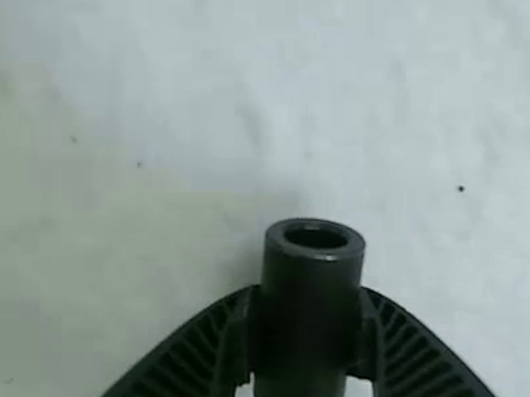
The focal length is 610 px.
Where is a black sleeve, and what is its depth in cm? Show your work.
Position in the image: (310, 300)
Edges: (258, 317), (360, 323)
Size in pixels = √((360 - 258)² + (323 - 317)²) = 102 px
Actual size ≈ 2.0 cm
Distance from the camera = focal length × actual size / size in pixels = 610 × 2.0 / 102 = 12.0 cm
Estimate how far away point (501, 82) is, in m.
0.12
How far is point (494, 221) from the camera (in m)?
0.13
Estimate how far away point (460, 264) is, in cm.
13.1
